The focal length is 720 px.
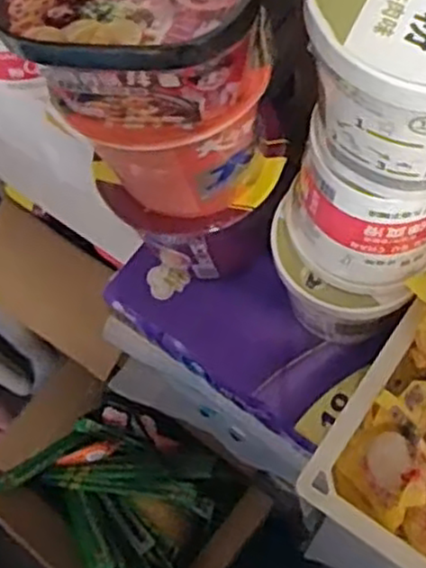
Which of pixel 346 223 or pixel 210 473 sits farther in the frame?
pixel 210 473

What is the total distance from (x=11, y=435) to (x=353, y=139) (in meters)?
0.81

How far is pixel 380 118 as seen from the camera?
324 millimetres

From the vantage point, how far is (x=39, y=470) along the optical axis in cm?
107.0

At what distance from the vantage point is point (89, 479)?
1.08 m

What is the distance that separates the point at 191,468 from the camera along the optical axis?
105.9cm

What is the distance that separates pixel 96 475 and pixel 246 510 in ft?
0.78

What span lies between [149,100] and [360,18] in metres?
0.14

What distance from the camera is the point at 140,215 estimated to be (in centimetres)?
54.6

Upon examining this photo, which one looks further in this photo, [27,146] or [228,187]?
[27,146]

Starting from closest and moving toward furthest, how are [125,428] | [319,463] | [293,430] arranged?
[319,463] → [293,430] → [125,428]

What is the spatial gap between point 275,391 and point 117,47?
0.32 metres

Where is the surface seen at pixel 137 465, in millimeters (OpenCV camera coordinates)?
(-111, 269, 1084)

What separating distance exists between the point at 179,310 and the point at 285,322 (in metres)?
0.10

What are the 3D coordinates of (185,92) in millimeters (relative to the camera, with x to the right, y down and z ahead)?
(-15, -105, 395)

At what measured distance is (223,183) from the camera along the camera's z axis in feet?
1.61

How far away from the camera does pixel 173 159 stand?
448 millimetres

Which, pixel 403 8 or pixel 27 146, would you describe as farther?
pixel 27 146

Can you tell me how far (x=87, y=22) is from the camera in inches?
14.43

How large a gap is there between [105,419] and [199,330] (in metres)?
0.59

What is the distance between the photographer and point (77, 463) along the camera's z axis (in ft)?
3.60

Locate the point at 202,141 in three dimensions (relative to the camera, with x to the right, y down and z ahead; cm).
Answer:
(-0.6, -8.5, 43.0)

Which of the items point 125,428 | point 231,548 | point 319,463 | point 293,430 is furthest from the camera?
point 125,428
